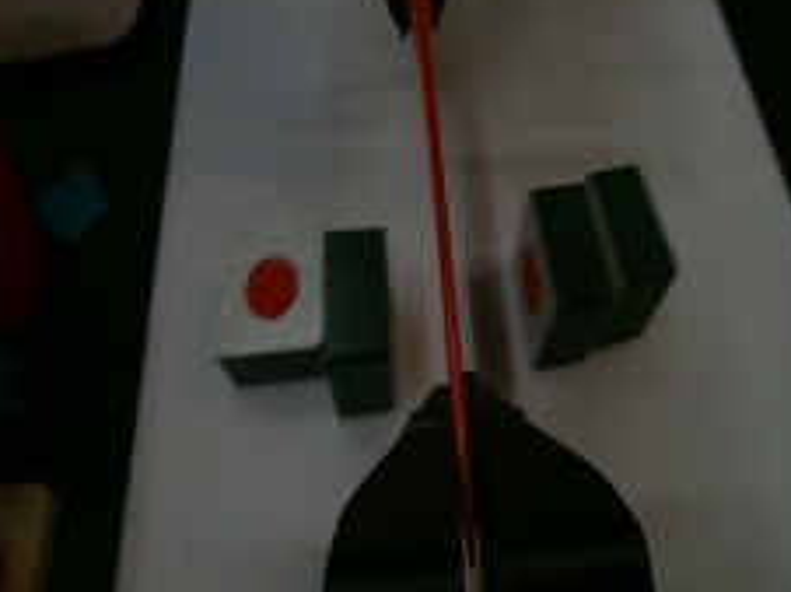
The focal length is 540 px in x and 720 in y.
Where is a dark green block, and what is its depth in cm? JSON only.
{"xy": [358, 310], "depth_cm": 15.2}
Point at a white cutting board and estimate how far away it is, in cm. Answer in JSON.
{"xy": [740, 432], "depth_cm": 18.5}
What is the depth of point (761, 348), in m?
0.197
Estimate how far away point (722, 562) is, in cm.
16.9
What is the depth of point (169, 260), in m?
0.197
